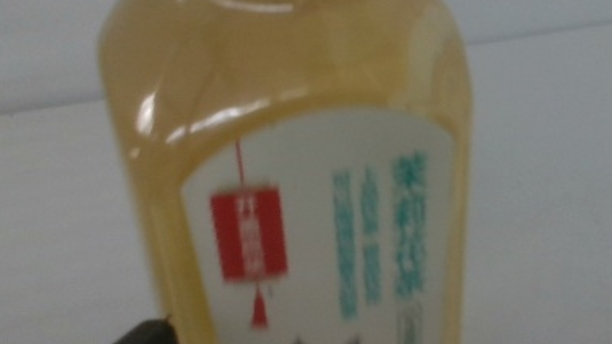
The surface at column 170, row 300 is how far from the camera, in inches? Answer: 10.3 in.
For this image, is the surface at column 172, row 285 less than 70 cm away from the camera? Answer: Yes.
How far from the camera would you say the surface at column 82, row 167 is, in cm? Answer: 33.6 cm.
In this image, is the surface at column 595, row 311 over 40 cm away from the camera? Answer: No.
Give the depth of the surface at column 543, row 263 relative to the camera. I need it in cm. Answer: 26.1 cm.
